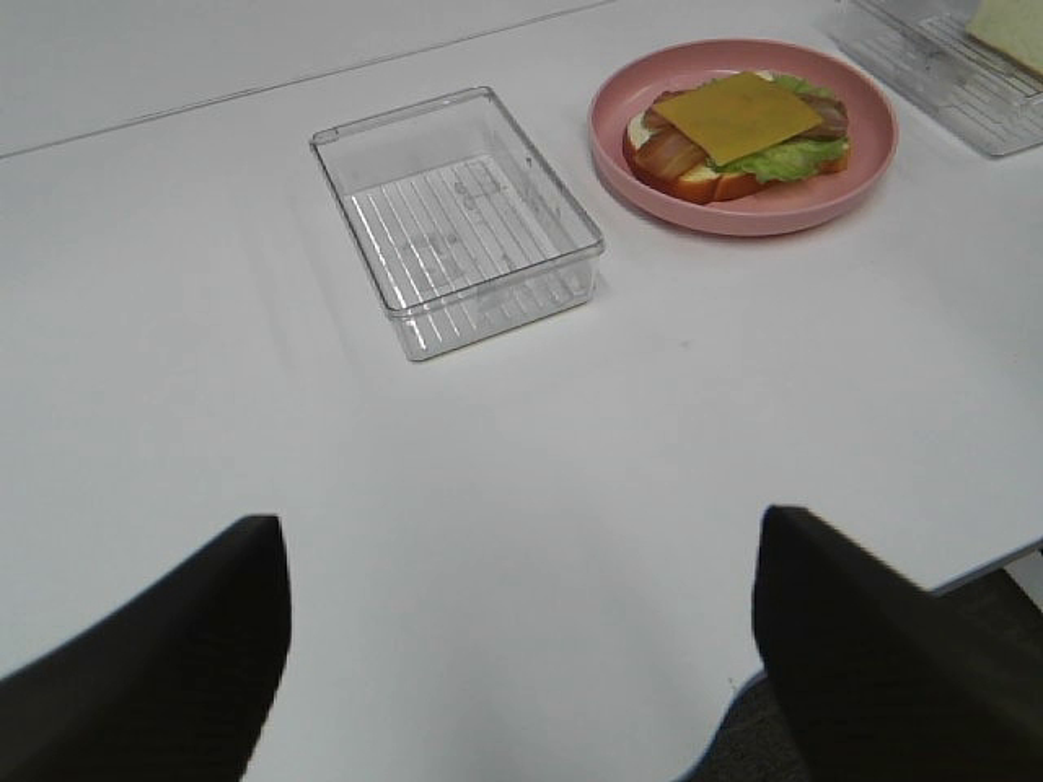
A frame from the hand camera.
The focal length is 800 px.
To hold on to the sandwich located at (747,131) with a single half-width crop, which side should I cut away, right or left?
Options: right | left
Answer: left
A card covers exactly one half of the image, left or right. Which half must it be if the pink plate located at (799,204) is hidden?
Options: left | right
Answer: right
